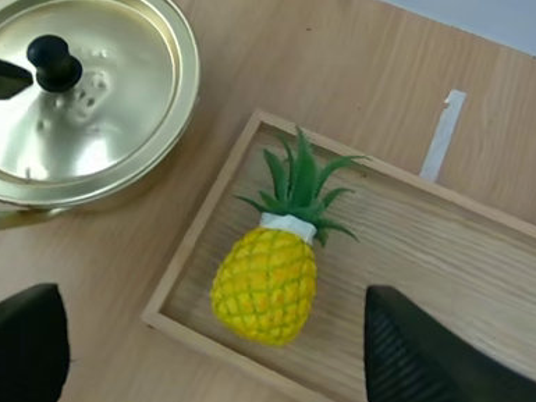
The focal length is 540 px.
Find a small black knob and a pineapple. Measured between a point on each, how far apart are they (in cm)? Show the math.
Small black knob: pixel (57, 73), depth ≈ 31.5 cm
Pineapple: pixel (265, 281), depth ≈ 29.0 cm
Offset in the image plane ≈ 16.9 cm
Depth offset = 31.5 - 29.0 = 2.5 cm
Straight-line distance = √(offset in the image plane² + depth offset²) = √(16.9² + 2.5²) = 17.1 cm
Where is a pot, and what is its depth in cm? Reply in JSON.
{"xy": [103, 38], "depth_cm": 34.5}
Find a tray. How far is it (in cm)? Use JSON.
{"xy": [513, 287], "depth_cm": 34.7}
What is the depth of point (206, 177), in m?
0.387
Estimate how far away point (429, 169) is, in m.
0.389
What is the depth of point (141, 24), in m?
0.353
